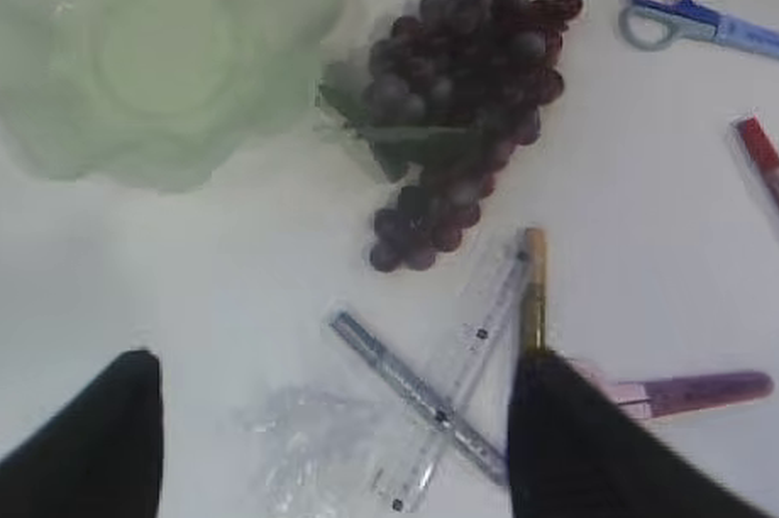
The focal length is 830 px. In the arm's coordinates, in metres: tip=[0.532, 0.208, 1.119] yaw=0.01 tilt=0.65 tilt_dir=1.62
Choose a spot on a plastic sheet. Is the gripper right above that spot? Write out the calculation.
Plastic sheet: pixel (319, 468)
Going straight down, the gripper lands at: (345, 424)
Offset right in the picture ≈ -0.014 m
Offset up in the picture ≈ -0.023 m
Picture right, in the arm's axes = (cos(yaw), sin(yaw)) = (cos(0.01), sin(0.01)) = (1.000, 0.010)
Picture up, in the arm's axes = (-sin(yaw), cos(yaw)) = (-0.010, 1.000)
Move = offset right × picture right + offset up × picture up = -0.014 × (1.000, 0.010) + (-0.023) × (-0.010, 1.000) = (-0.014, -0.023) m
Target = tip + move = (0.532, 0.208) + (-0.014, -0.023) = (0.518, 0.185) m
Distance to move = √((-0.014)² + (-0.023)²) = 0.027 m
Lined up (within 0.02 m)? 0.027 ≥ 0.02, so no
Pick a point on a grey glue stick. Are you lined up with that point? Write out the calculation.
Grey glue stick: pixel (415, 393)
Going straight down, the gripper lands at: (345, 424)
Offset right in the picture ≈ 0.038 m
Offset up in the picture ≈ 0.017 m
Picture right, in the arm's axes = (cos(yaw), sin(yaw)) = (cos(0.01), sin(0.01)) = (1.000, 0.010)
Picture up, in the arm's axes = (-sin(yaw), cos(yaw)) = (-0.010, 1.000)
Move = offset right × picture right + offset up × picture up = 0.038 × (1.000, 0.010) + 0.017 × (-0.010, 1.000) = (0.038, 0.017) m
Target = tip + move = (0.532, 0.208) + (0.038, 0.017) = (0.570, 0.225) m
Distance to move = √(0.038² + 0.017²) = 0.042 m
Lined up (within 0.02 m)? 0.042 ≥ 0.02, so no
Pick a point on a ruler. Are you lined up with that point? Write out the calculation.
Ruler: pixel (456, 378)
Going straight down, the gripper lands at: (345, 424)
Offset right in the picture ≈ 0.061 m
Offset up in the picture ≈ 0.025 m
Picture right, in the arm's axes = (cos(yaw), sin(yaw)) = (cos(0.01), sin(0.01)) = (1.000, 0.010)
Picture up, in the arm's axes = (-sin(yaw), cos(yaw)) = (-0.010, 1.000)
Move = offset right × picture right + offset up × picture up = 0.061 × (1.000, 0.010) + 0.025 × (-0.010, 1.000) = (0.061, 0.026) m
Target = tip + move = (0.532, 0.208) + (0.061, 0.026) = (0.593, 0.234) m
Distance to move = √(0.061² + 0.026²) = 0.066 m
Lined up (within 0.02 m)? 0.066 ≥ 0.02, so no
